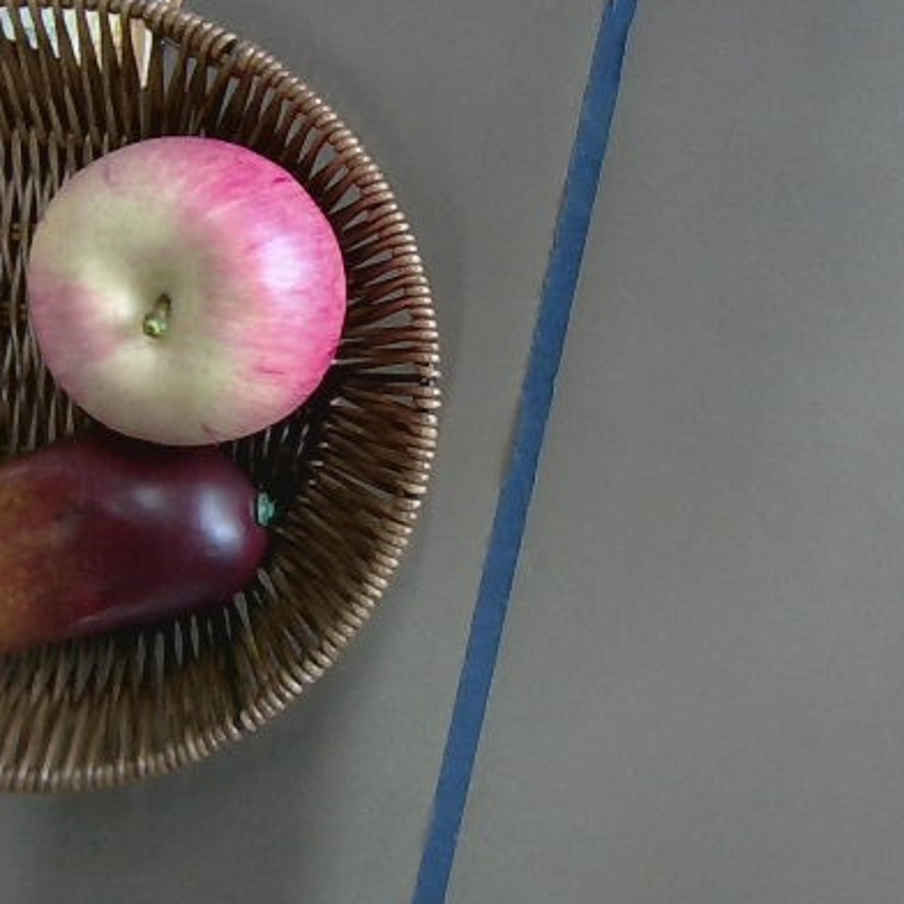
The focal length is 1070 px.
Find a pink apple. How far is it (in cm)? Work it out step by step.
Pixel: (183, 264)
Opposite edges: (28, 290), (344, 290)
Span in the image = 344 - 28 = 316 px
Actual span: about 7.9 cm
Depth = focal length * actual span / span in the image = 1070 * 7.9 / 316 = 26.8 cm
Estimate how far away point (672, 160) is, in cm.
34.4
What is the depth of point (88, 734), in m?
0.311
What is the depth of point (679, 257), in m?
0.344
